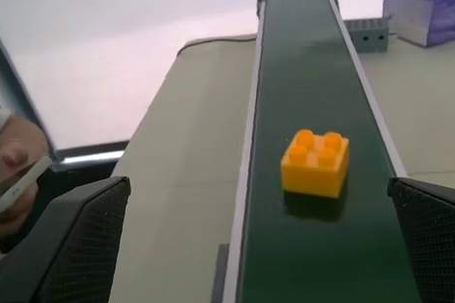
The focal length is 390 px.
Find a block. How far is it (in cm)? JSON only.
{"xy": [315, 161], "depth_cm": 21.0}
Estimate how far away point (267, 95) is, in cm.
31.7
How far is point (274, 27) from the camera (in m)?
0.463
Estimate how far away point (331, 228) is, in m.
0.190
